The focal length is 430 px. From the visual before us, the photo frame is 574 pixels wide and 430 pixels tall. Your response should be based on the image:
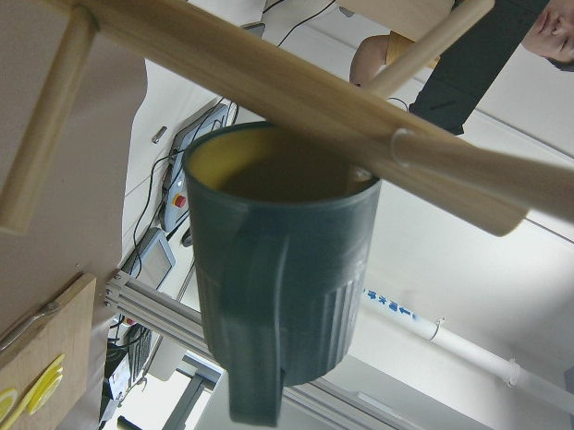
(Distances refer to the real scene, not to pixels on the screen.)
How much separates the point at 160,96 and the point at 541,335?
302.4 cm

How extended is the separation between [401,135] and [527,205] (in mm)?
54

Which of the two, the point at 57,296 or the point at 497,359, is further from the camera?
the point at 497,359

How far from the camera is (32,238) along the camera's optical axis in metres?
0.41

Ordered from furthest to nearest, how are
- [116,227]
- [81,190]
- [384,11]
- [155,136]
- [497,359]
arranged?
[497,359] > [384,11] > [155,136] > [116,227] > [81,190]

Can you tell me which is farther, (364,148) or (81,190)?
(81,190)

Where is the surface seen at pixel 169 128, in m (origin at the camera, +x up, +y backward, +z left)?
(0.173, -0.861, 0.234)

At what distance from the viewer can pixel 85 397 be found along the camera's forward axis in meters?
0.83

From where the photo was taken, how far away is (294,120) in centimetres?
15.1

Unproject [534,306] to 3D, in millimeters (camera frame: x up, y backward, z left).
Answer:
(-594, -2756, -1598)

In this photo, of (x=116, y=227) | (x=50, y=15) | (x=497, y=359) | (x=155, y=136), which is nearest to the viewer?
(x=50, y=15)

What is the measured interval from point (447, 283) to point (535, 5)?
91.05 inches

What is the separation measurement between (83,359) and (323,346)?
2.036 ft

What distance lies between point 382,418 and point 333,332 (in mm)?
527

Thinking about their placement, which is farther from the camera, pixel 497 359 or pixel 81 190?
pixel 497 359

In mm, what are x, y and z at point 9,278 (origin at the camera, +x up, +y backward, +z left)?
(-60, -408, 263)

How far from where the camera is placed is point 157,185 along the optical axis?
945 millimetres

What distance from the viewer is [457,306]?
9.631 ft

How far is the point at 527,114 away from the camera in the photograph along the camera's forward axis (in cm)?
217.8

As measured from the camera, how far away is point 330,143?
152 millimetres

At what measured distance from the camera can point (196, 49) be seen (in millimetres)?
147

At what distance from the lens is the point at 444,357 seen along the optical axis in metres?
2.76

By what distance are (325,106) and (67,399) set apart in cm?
73.5
